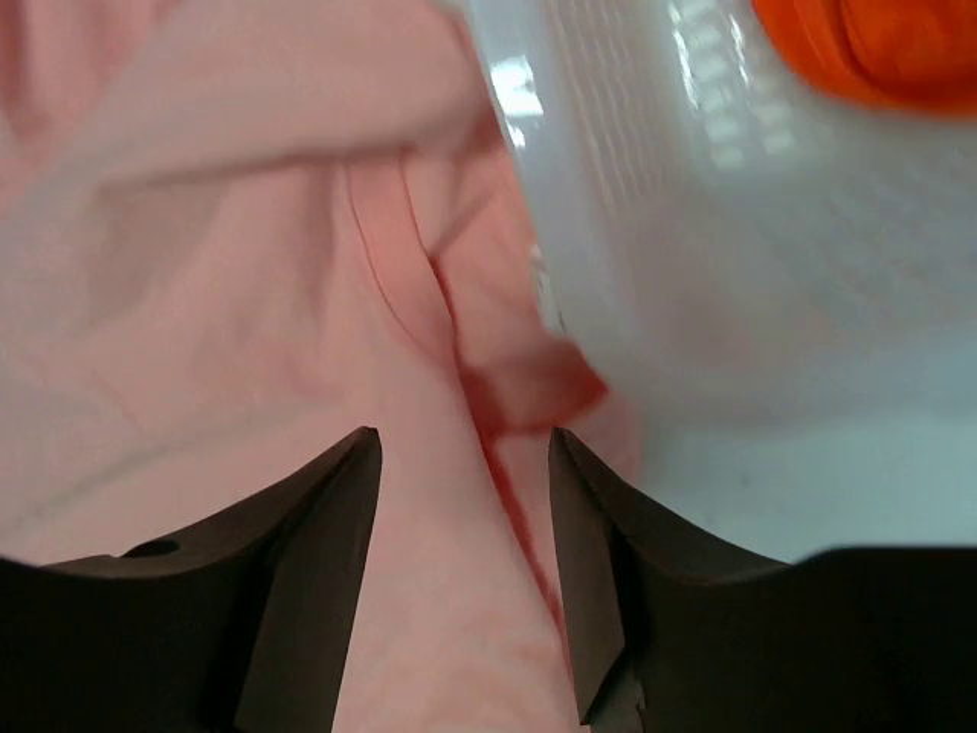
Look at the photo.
### Do you know how far the fingertips are from the pink cloth seen at (263, 332) in millimeters? No need to be exact. Format: JSON
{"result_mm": 139}

